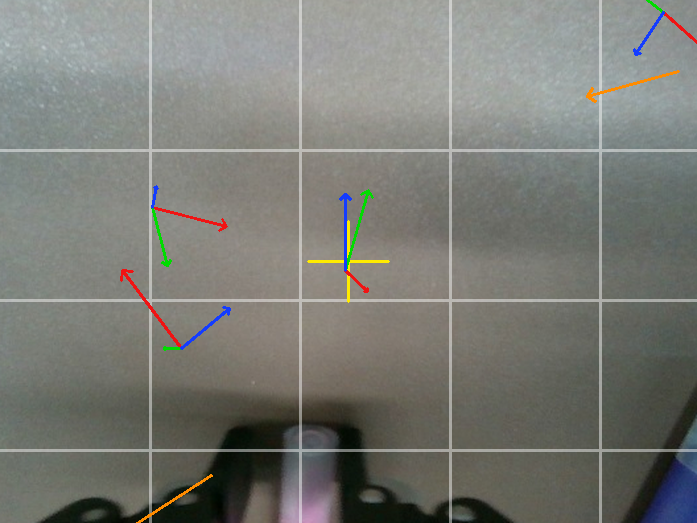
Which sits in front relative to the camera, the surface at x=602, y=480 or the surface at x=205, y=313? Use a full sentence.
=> Between the surface at x=602, y=480 and the surface at x=205, y=313, the one closer to the camera is the surface at x=205, y=313.
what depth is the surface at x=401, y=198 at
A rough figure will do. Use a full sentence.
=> The picture puts the surface at x=401, y=198 at a depth of 5 in.
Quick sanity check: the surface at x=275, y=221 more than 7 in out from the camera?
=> nope
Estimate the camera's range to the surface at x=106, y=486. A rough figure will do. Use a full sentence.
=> The surface at x=106, y=486 lies at roughly 6 in from the camera.
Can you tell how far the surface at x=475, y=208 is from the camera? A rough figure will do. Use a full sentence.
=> In this image, the depth of the surface at x=475, y=208 is roughly 5 in.
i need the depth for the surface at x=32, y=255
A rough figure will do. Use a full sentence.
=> From the look of it, the surface at x=32, y=255 is 5 in from the camera.
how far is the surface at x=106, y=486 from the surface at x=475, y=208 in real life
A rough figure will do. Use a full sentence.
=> The vector from the surface at x=475, y=208 to the surface at x=106, y=486 has a length of 5 in.
